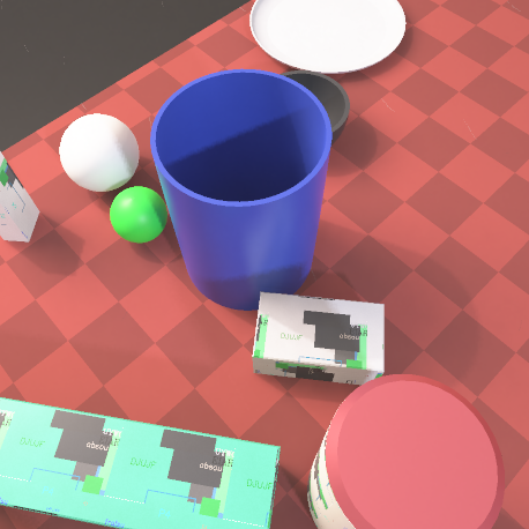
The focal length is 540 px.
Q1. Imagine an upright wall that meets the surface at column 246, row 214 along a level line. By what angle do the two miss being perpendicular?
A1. 90 degrees.

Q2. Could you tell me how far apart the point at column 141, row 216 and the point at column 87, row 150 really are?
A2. 61 millimetres.

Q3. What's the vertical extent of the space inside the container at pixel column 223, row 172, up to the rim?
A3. 122 millimetres.

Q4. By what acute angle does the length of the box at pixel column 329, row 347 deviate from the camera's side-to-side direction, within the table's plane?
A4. 6 degrees.

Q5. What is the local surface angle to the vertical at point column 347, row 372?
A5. 1 degree.

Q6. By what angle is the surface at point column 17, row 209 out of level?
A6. 90 degrees.

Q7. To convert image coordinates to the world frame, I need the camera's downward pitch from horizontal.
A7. 61 degrees.

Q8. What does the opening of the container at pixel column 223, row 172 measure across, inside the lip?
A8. 88 millimetres.

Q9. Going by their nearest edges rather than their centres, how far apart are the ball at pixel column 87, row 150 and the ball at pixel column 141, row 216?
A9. 12 millimetres.

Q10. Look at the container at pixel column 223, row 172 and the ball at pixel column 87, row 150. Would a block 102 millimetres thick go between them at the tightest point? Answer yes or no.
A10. No.

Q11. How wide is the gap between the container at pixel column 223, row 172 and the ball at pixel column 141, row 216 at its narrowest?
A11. 14 millimetres.

